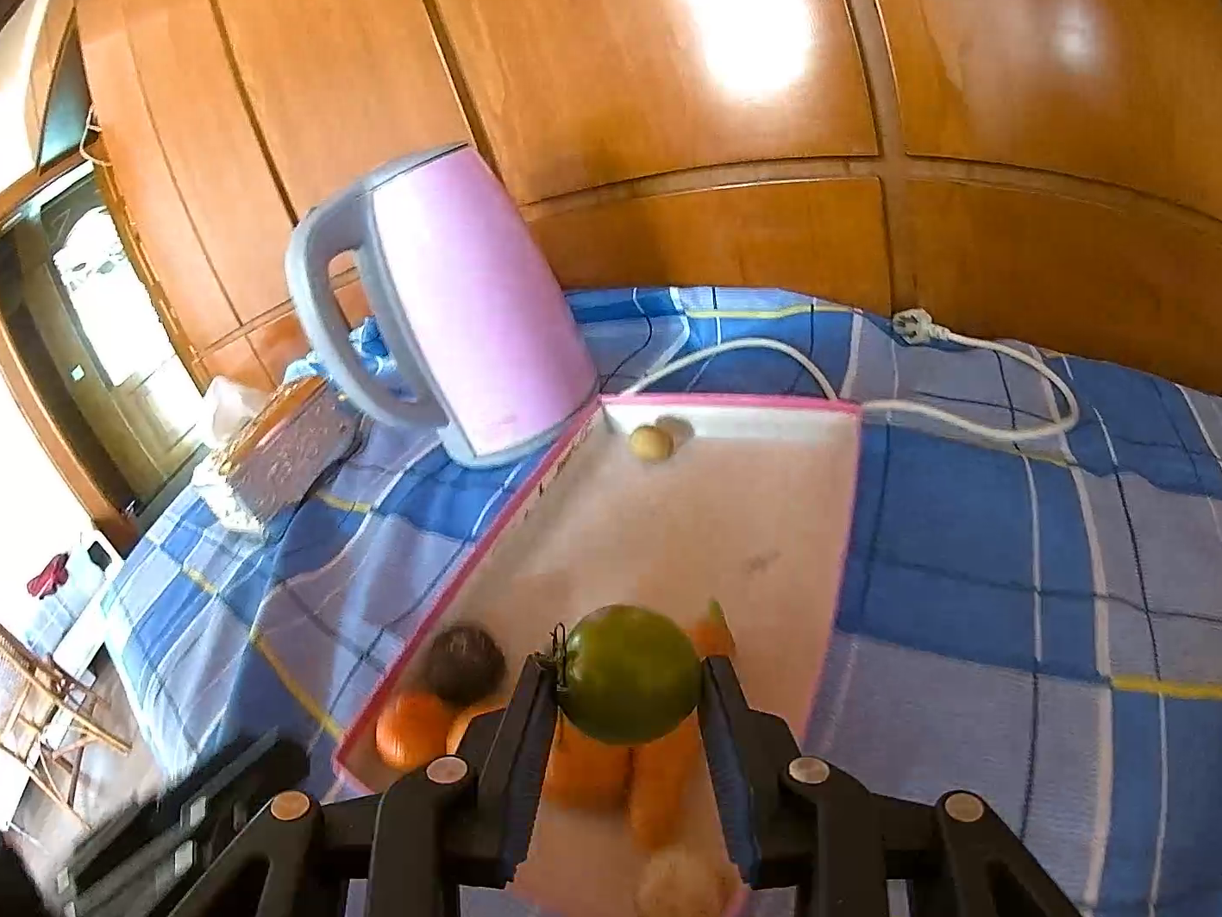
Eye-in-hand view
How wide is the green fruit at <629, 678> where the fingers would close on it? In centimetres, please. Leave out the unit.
2.9
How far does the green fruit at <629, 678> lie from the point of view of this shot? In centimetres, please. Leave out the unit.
10.3
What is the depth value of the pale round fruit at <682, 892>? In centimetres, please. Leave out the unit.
14.0
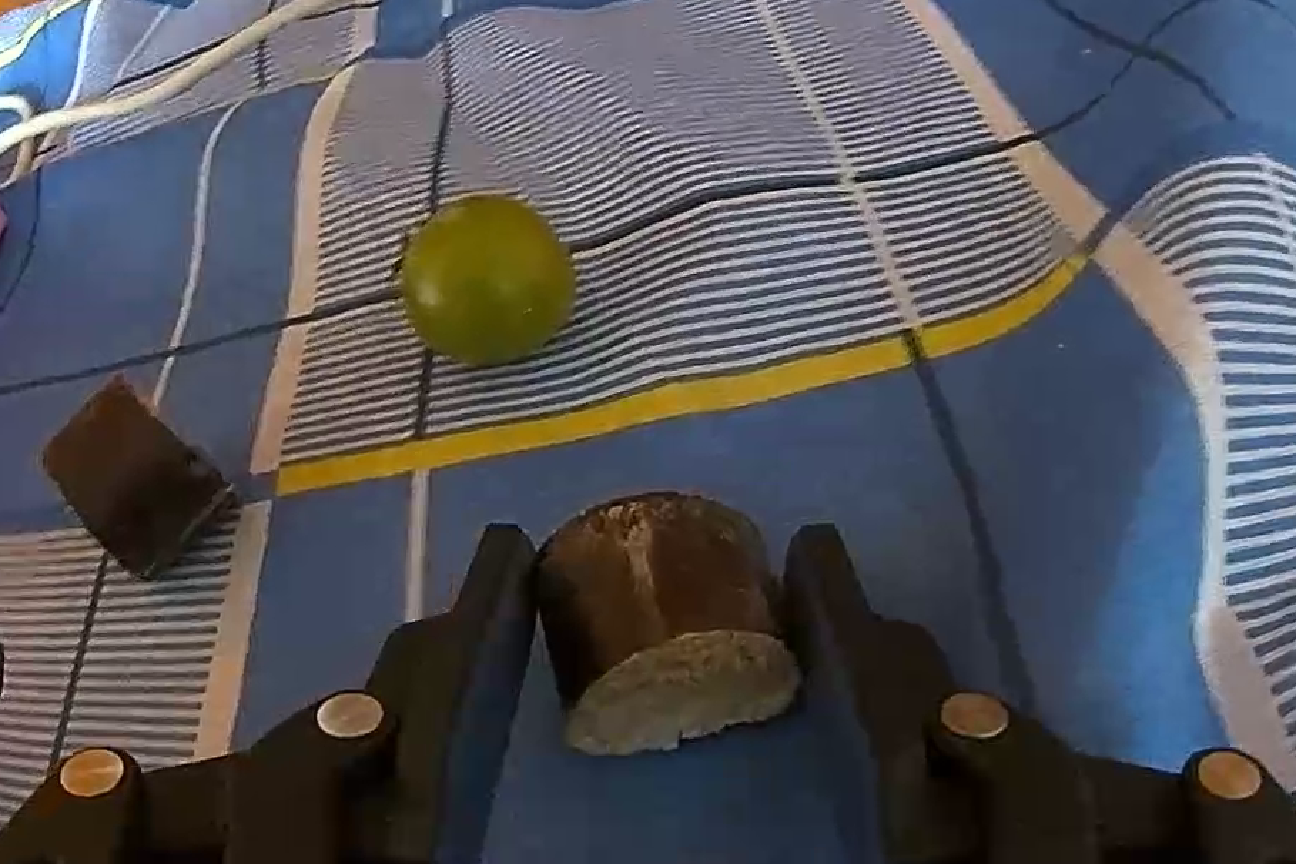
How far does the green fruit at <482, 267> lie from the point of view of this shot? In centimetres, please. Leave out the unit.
15.6
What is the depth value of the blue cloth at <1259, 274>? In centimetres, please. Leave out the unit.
12.0
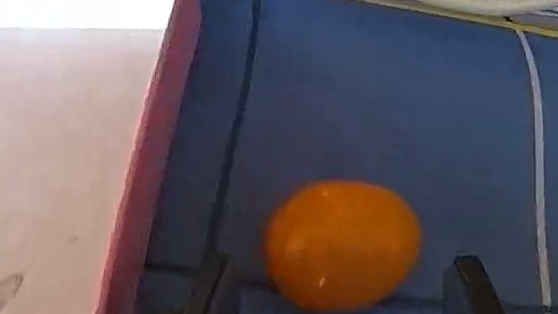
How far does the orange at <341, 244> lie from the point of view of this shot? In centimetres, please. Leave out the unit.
13.3
